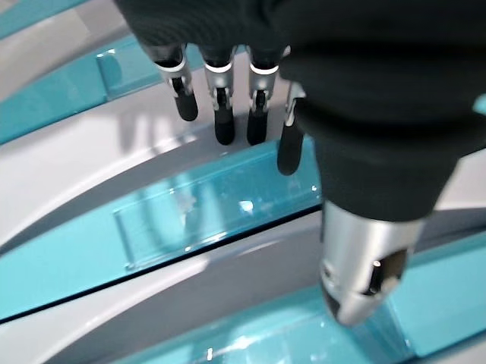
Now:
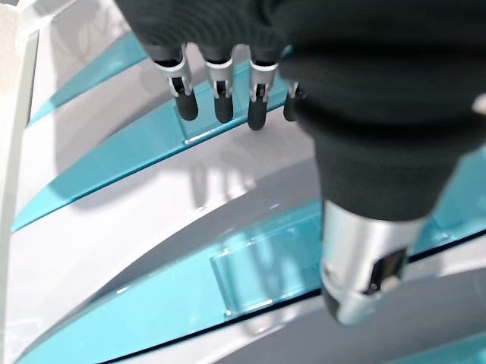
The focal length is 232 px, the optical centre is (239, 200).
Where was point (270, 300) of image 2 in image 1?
[178, 244]
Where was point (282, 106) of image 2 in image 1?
hidden
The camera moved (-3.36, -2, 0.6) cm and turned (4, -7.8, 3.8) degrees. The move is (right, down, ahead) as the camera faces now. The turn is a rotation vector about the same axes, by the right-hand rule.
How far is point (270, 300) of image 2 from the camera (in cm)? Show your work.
Same point in image 1: (178, 244)
Lens distortion: small
Without the rotation = (178, 244) rotated by (-4, 7.8, -3.8) degrees = (214, 263)
Parallax in x = 214 - 270 = -56 px
Pixels from centre = 214 - 239 = -25 px
Depth = (focal length × move right - pixels from centre × move ahead) / parallax = (232 × (-3.36) - (-25) × 0.6) / (-56) = (-779.52 - (-15)) / (-56) = -764.52 / (-56) = 13.7 cm
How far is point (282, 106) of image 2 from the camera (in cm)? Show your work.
Same point in image 1: hidden, so can't triangulate
Depth ≈ 19.4 cm
